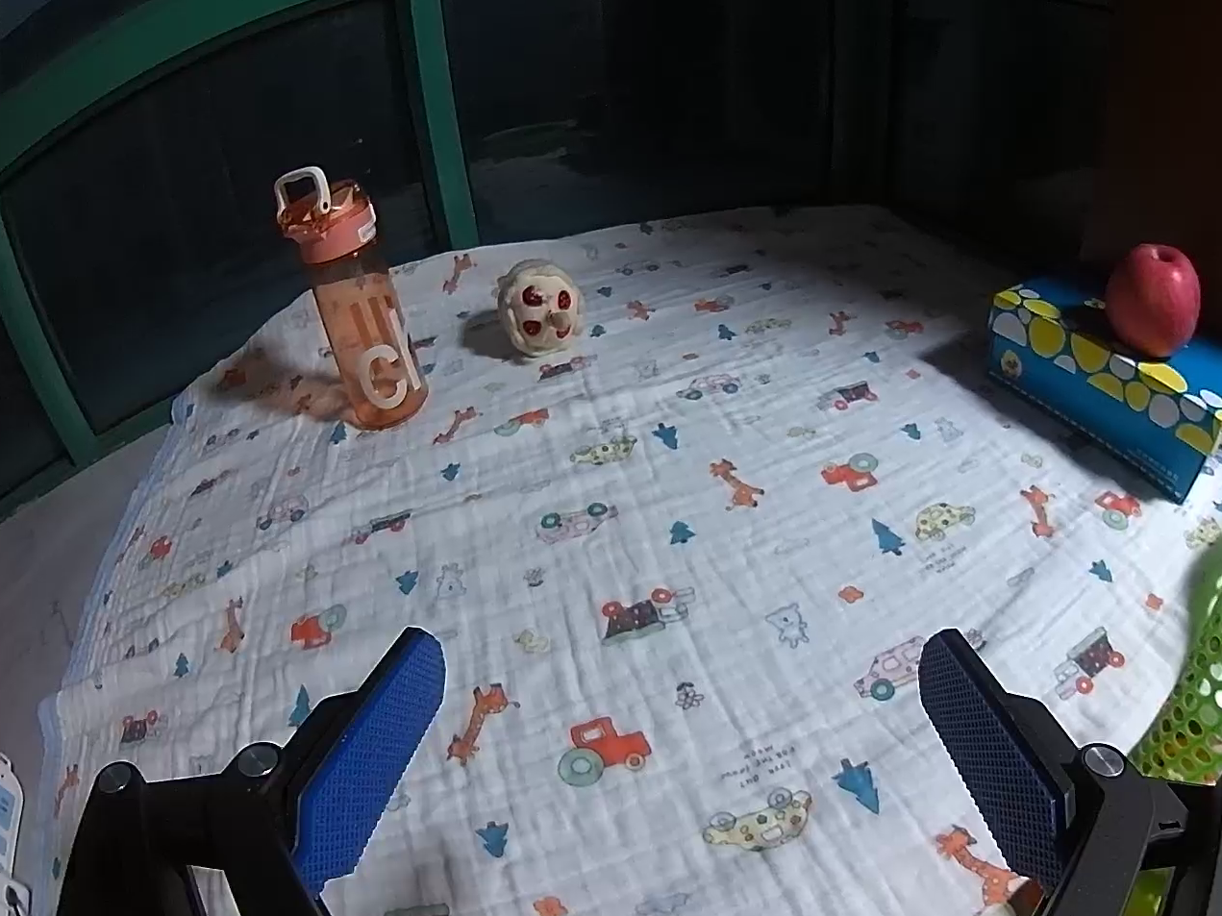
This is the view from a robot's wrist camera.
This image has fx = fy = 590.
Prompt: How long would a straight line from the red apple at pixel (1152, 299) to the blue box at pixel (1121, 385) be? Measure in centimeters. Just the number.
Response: 7.1

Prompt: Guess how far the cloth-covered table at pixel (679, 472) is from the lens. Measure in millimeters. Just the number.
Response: 415

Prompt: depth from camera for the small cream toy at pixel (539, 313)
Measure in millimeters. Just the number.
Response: 509

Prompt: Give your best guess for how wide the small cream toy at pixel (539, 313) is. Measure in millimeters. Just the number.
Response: 78

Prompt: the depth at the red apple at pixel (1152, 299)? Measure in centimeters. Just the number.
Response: 31.3

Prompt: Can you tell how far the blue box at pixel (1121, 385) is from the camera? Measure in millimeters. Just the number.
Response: 350

